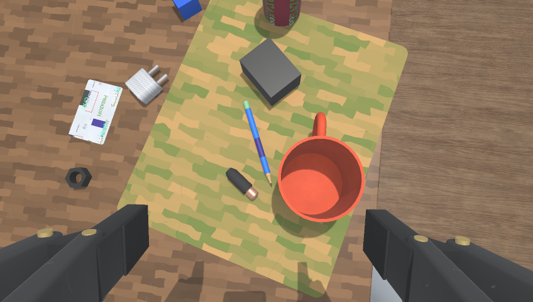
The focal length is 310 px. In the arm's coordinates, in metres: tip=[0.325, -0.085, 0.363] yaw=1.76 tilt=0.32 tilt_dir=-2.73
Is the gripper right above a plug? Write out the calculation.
Plug: pixel (241, 183)
Spot straight below the gripper: (272, 210)
Offset right in the picture: about -0.039 m
Offset up in the picture: about 0.034 m
Picture right, in the arm's axes = (cos(yaw), sin(yaw)) = (cos(1.76), sin(1.76)) = (-0.188, 0.982)
Picture up, in the arm's axes = (-sin(yaw), cos(yaw)) = (-0.982, -0.188)
Move = offset right * picture right + offset up * picture up = -0.039 * (-0.188, 0.982) + 0.034 * (-0.982, -0.188) = (-0.026, -0.045) m
New position = tip + move = (0.325, -0.085) + (-0.026, -0.045) = (0.299, -0.130) m
Distance to move = sqrt((-0.026)^2 + (-0.045)^2) = 0.052 m
Lined up (within 0.02 m)? 0.052 >= 0.02, so no
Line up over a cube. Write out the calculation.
Cube: pixel (187, 7)
Spot straight below the gripper: (272, 210)
Offset right in the picture: about -0.123 m
Offset up in the picture: about 0.278 m
Picture right, in the arm's axes = (cos(yaw), sin(yaw)) = (cos(1.76), sin(1.76)) = (-0.188, 0.982)
Picture up, in the arm's axes = (-sin(yaw), cos(yaw)) = (-0.982, -0.188)
Move = offset right * picture right + offset up * picture up = -0.123 * (-0.188, 0.982) + 0.278 * (-0.982, -0.188) = (-0.250, -0.173) m
New position = tip + move = (0.325, -0.085) + (-0.250, -0.173) = (0.075, -0.258) m
Distance to move = sqrt((-0.250)^2 + (-0.173)^2) = 0.304 m
Lined up to begin with (within 0.02 m)? 0.304 >= 0.02, so no
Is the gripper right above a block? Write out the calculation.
Block: pixel (270, 71)
Spot straight below the gripper: (272, 210)
Offset right in the picture: about -0.004 m
Offset up in the picture: about 0.177 m
Picture right, in the arm's axes = (cos(yaw), sin(yaw)) = (cos(1.76), sin(1.76)) = (-0.188, 0.982)
Picture up, in the arm's axes = (-sin(yaw), cos(yaw)) = (-0.982, -0.188)
Move = offset right * picture right + offset up * picture up = -0.004 * (-0.188, 0.982) + 0.177 * (-0.982, -0.188) = (-0.173, -0.037) m
New position = tip + move = (0.325, -0.085) + (-0.173, -0.037) = (0.152, -0.122) m
Distance to move = sqrt((-0.173)^2 + (-0.037)^2) = 0.177 m
Lined up (within 0.02 m)? 0.177 >= 0.02, so no
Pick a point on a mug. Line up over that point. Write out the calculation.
Mug: pixel (320, 176)
Spot straight below the gripper: (272, 210)
Offset right in the picture: about 0.064 m
Offset up in the picture: about 0.045 m
Picture right, in the arm's axes = (cos(yaw), sin(yaw)) = (cos(1.76), sin(1.76)) = (-0.188, 0.982)
Picture up, in the arm's axes = (-sin(yaw), cos(yaw)) = (-0.982, -0.188)
Move = offset right * picture right + offset up * picture up = 0.064 * (-0.188, 0.982) + 0.045 * (-0.982, -0.188) = (-0.056, 0.054) m
New position = tip + move = (0.325, -0.085) + (-0.056, 0.054) = (0.269, -0.031) m
Distance to move = sqrt((-0.056)^2 + 0.054^2) = 0.078 m
Lined up to begin with (within 0.02 m)? 0.078 >= 0.02, so no
